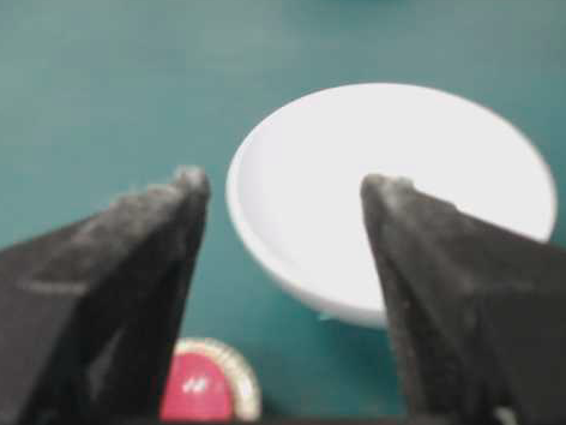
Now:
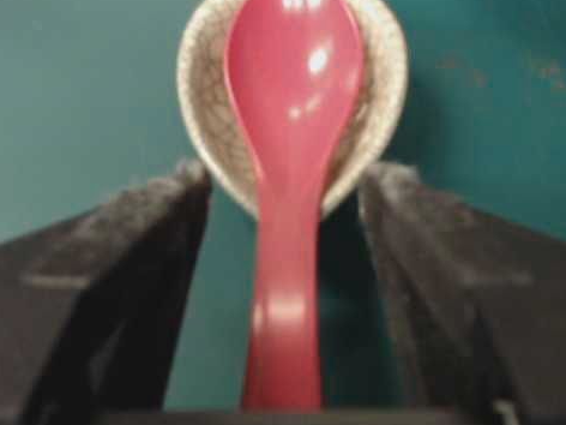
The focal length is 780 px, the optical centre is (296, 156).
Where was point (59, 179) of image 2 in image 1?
out of view
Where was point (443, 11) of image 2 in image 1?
[301, 354]
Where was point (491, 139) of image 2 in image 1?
out of view
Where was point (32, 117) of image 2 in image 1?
out of view
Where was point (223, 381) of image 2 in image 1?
out of view
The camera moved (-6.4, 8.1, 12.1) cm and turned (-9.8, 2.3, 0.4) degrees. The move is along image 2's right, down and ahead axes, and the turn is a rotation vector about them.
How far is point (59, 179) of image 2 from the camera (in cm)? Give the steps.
Match in image 1: out of view, so can't triangulate
Estimated depth: about 22.3 cm
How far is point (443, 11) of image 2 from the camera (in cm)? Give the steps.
Match in image 1: (301, 354)
Lens distortion: small
With the camera's turn undone = (301, 354) rotated by (9.8, -2.3, -0.4) degrees = (271, 217)
Shift in y = 217 - 11 = 206 px
Pixels from centre = 217 - 156 = 61 px
Depth = (focal length * move down - pixels from centre * move ahead) / shift = (780 * 8.1 - 61 * 12.1) / 206 = (6318 - 738.1) / 206 = 5579.9 / 206 = 27.1 cm
